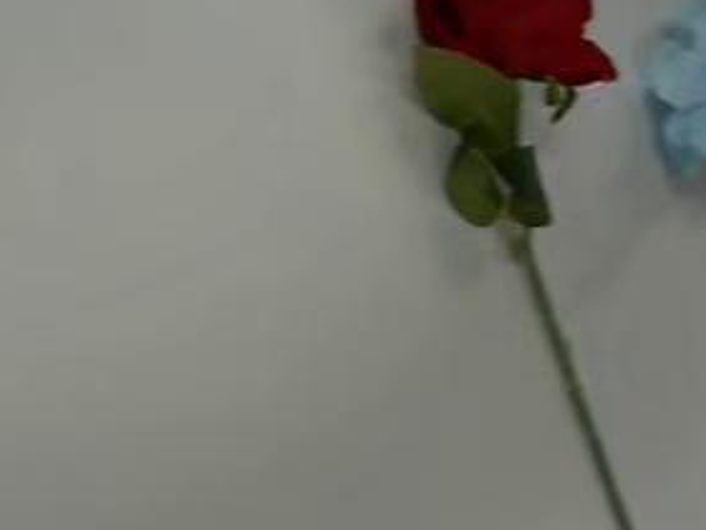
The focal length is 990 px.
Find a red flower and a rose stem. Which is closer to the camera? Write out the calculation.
Red flower: pixel (523, 6), depth ≈ 43.7 cm
Rose stem: pixel (523, 248), depth ≈ 50.1 cm
Compare the depths: 43.7 < 50.1
Closer to the camera: red flower
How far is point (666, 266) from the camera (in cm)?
58.3
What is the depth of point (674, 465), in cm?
56.3
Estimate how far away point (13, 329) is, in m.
0.339
